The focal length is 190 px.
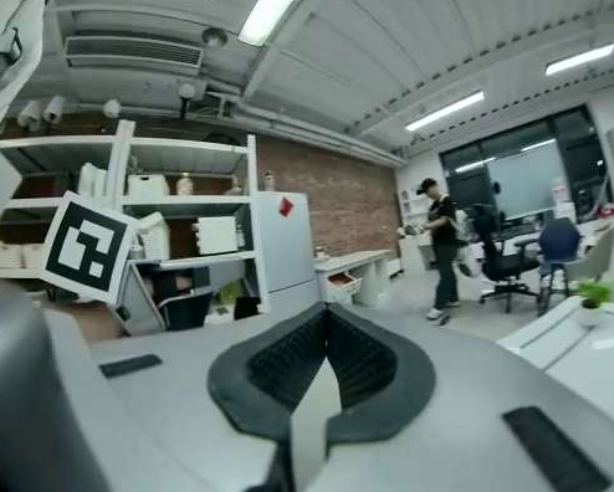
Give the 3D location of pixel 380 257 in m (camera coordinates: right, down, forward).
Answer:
(1.009, 0.182, 2.483)

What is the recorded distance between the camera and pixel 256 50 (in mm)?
1176

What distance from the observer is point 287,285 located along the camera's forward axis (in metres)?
1.63

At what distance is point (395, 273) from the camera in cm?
371.5

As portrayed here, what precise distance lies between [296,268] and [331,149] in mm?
2196

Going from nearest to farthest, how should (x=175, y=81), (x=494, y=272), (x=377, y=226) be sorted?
(x=175, y=81) < (x=494, y=272) < (x=377, y=226)

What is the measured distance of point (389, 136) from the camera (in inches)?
120.65

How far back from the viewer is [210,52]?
1.11 m

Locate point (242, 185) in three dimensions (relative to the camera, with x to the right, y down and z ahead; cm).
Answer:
(-69.8, -62.7, 191.8)

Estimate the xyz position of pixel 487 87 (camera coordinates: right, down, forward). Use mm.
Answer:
(2687, -2267, 1408)

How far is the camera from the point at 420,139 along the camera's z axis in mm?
3234

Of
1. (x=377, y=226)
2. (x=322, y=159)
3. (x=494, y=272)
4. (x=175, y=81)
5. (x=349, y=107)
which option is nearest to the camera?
(x=175, y=81)

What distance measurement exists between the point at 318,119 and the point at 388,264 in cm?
291.1

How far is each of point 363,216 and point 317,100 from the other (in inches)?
80.68

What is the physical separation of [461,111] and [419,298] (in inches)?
129.85

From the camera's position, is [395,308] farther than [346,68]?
Yes

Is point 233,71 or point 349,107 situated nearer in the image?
point 233,71

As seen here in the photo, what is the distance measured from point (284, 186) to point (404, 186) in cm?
309.3

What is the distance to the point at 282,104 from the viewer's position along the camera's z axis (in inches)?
81.70

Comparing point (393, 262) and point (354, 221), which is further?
point (393, 262)

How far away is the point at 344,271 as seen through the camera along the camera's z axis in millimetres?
2158

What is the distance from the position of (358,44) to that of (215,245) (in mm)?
2237

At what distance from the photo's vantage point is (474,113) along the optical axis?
82.98 inches
